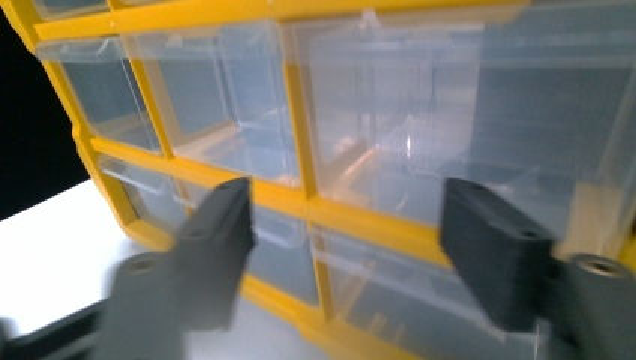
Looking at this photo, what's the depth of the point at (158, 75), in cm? Approx. 19.8 centimeters.
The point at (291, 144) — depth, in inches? Approx. 6.4 inches.
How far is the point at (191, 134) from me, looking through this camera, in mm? Approx. 208 millimeters.
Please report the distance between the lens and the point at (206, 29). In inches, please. Approx. 5.8 inches.
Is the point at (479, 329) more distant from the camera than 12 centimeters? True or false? True.
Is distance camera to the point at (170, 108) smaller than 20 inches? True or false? True.
